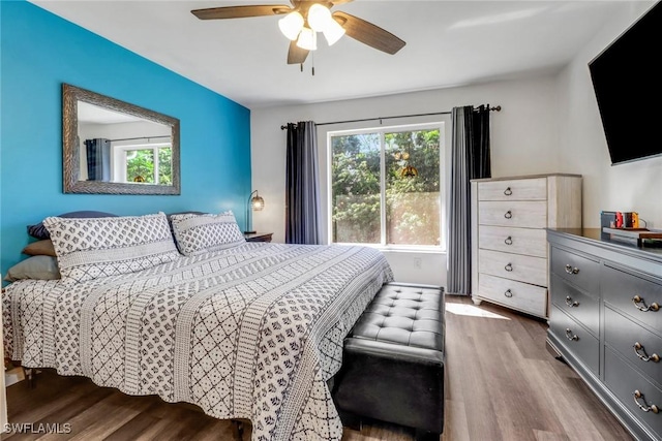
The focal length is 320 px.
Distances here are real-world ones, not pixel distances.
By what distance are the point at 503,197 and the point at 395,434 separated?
2.39m

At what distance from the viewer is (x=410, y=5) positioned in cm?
213

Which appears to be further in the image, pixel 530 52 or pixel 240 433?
pixel 530 52

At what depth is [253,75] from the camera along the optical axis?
330cm

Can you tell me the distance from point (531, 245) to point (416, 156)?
1.66 metres

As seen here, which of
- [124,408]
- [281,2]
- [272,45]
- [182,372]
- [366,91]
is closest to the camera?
[182,372]

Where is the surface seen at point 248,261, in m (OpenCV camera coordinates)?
(-0.59, 0.30, 2.29)

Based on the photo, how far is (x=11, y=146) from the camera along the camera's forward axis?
1.99 meters

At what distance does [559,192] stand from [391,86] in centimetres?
202

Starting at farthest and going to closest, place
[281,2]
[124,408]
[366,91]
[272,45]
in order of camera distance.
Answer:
[366,91], [272,45], [281,2], [124,408]

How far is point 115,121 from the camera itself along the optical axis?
265 centimetres

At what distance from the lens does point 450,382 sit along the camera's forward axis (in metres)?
1.98

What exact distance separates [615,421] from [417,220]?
2.62 metres

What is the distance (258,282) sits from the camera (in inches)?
66.8

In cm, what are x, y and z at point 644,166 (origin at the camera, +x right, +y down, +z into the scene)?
(199, -34, 202)

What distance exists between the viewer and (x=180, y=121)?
3266mm

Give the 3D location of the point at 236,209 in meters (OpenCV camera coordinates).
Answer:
(-1.24, -0.15, 4.19)

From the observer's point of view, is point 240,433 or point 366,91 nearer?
point 240,433

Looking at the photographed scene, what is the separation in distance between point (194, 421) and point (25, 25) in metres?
2.64

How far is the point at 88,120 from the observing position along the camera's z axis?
2.43 meters

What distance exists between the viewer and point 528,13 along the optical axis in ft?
7.46

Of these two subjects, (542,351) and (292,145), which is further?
(292,145)

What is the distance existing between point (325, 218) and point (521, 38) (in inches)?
108
